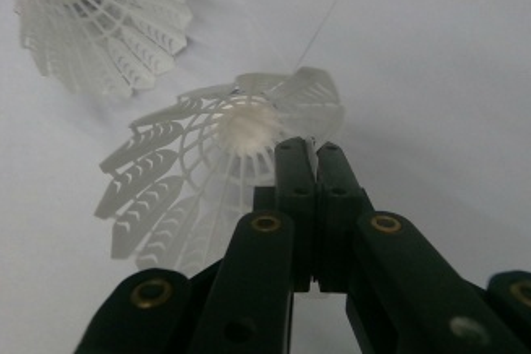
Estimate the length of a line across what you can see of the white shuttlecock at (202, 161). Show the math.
True size ≈ 9.8 cm
Edge pixels: (115, 258), (280, 76)
Size in pixels = sqrt((280 - 115)^2 + (258 - 76)^2) = 246 px
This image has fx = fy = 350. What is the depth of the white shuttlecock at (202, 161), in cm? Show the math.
Depth = focal length * true size / size in pixels = 350 * 9.8 / 246 = 13.9 cm
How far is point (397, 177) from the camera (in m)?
0.137
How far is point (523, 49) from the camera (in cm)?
14.2
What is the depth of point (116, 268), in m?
0.140
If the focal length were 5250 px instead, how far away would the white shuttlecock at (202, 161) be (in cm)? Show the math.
Depth = focal length * true size / size in pixels = 5250 * 9.8 / 246 = 209.1 cm
